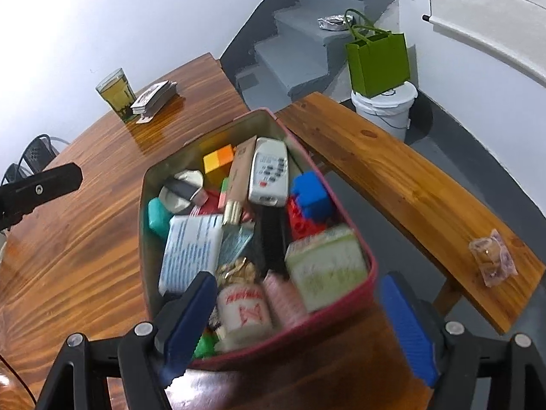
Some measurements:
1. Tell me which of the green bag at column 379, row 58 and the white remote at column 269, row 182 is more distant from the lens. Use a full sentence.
In this photo, of the green bag at column 379, row 58 and the white remote at column 269, row 182, the more distant one is the green bag.
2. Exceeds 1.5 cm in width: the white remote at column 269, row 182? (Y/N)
Y
